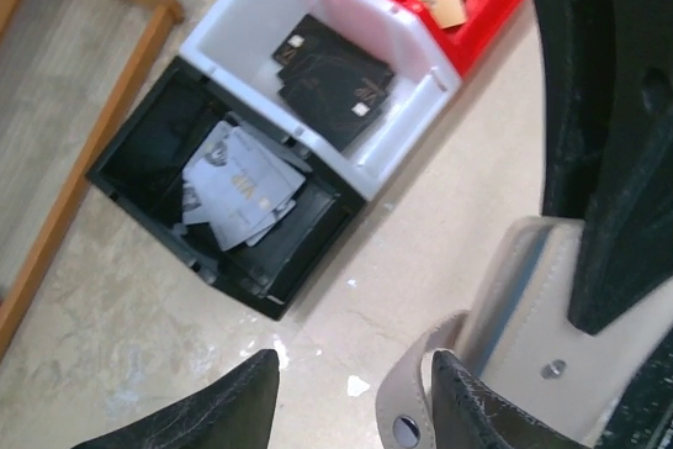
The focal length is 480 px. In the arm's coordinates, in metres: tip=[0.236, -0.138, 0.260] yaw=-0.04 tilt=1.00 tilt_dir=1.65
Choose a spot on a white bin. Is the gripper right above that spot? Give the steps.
White bin: at (232, 43)
Spot straight below the gripper: (426, 360)
Gap right in the image ≈ -0.149 m
Gap up in the image ≈ 0.256 m
Image right, in the arm's axes = (cos(yaw), sin(yaw)) = (cos(-0.04), sin(-0.04)) = (0.999, -0.040)
Image up, in the arm's axes = (-sin(yaw), cos(yaw)) = (0.040, 0.999)
Move = gap right * image right + gap up * image up = -0.149 * (0.999, -0.040) + 0.256 * (0.040, 0.999) = (-0.139, 0.262) m
Goal = tip + move = (0.236, -0.138) + (-0.139, 0.262) = (0.097, 0.124) m
Distance to move = sqrt((-0.139)^2 + 0.262^2) = 0.297 m
Lined up (within 0.02 m)? 0.297 >= 0.02, so no
